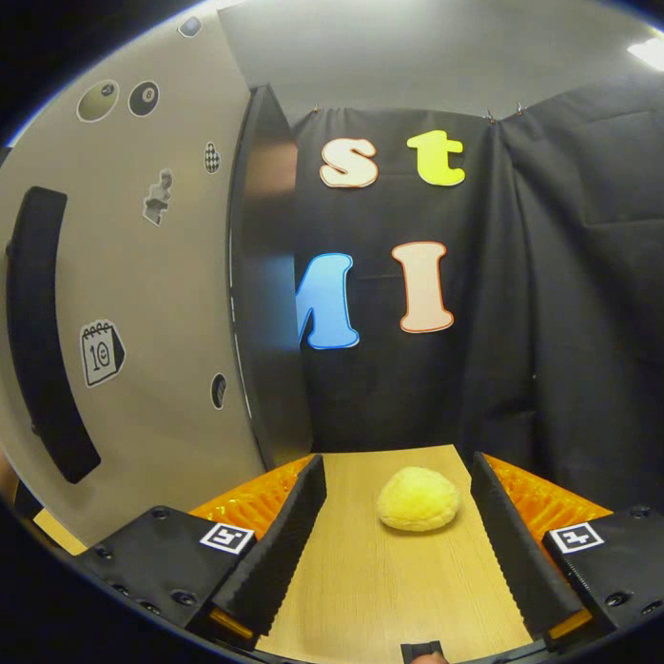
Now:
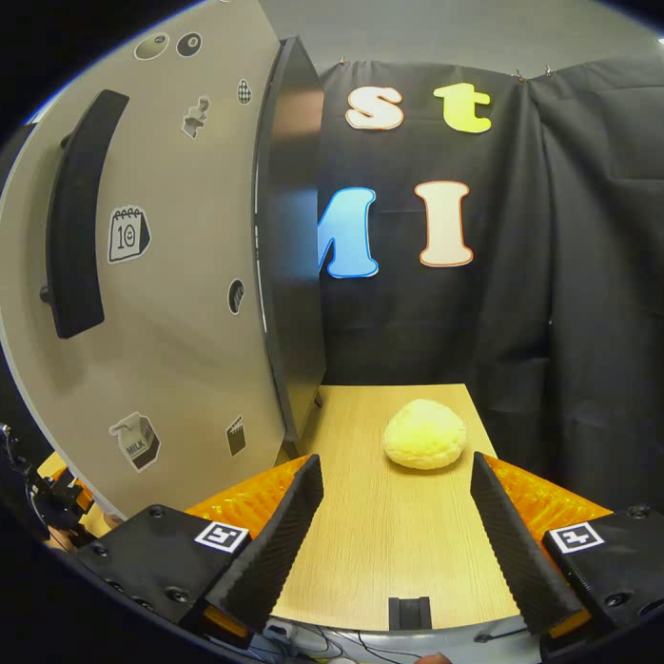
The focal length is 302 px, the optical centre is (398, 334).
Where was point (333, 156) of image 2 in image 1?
[308, 218]
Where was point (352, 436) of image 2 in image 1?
[345, 504]
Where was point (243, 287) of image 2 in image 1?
[225, 381]
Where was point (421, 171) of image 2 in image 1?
[398, 232]
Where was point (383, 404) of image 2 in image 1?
[374, 472]
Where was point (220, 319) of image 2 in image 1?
[205, 417]
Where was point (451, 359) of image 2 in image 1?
[437, 425]
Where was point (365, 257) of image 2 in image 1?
[345, 327]
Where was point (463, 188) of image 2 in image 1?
[440, 249]
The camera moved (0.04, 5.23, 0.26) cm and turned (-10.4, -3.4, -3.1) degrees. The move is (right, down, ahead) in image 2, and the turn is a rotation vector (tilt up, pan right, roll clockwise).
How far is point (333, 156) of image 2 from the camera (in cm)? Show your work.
Match in image 1: (308, 218)
Lens distortion: too large to triangulate
Depth by eye: about 69.5 cm
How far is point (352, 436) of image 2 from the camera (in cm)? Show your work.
Match in image 1: (345, 504)
Lens distortion: too large to triangulate
Depth by eye: about 58.8 cm
